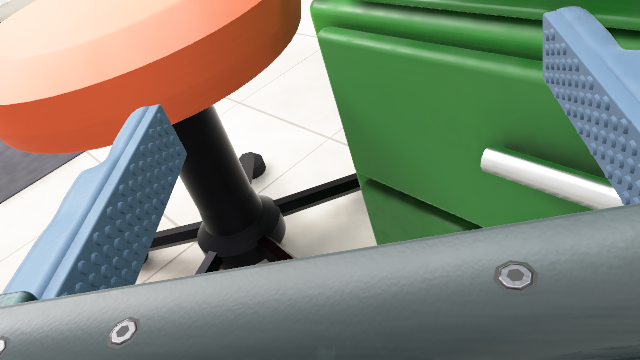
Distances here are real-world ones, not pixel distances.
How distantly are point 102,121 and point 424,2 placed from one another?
34.1 centimetres

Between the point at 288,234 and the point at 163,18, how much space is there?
0.56 meters

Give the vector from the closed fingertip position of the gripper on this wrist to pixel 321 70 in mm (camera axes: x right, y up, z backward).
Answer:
(-3, 302, -1374)

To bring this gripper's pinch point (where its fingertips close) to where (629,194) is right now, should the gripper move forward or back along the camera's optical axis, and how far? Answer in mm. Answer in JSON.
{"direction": "back", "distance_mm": 51}

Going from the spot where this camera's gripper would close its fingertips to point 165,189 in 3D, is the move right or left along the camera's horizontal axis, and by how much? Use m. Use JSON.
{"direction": "left", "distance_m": 0.052}

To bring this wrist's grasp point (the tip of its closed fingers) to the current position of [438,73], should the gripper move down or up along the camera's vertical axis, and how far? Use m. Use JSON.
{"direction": "up", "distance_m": 0.059}

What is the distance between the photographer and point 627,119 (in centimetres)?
9.4

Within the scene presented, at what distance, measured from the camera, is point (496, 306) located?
56 mm

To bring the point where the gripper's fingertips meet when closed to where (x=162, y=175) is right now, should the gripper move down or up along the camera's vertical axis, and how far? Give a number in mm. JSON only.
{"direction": "down", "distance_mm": 25}

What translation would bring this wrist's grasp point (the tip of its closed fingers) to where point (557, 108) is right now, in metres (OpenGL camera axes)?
(0.154, 0.022, -0.196)

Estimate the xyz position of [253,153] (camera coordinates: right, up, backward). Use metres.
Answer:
(-0.155, 0.062, -1.186)

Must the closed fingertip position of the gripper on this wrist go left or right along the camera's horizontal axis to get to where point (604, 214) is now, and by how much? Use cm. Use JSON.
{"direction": "right", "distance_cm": 2.7}

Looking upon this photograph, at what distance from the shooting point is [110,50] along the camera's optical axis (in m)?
0.51

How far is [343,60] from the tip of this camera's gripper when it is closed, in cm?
35.3

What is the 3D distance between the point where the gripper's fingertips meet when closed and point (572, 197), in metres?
0.26

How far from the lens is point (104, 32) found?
52.4 centimetres

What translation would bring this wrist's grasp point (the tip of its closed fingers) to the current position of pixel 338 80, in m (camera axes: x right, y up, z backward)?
(0.011, 0.075, -0.368)

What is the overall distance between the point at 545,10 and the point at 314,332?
0.34 m

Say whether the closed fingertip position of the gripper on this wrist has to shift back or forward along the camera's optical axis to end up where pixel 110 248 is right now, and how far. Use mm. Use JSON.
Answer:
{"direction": "back", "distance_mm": 34}

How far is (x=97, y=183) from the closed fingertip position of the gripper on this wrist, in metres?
0.07
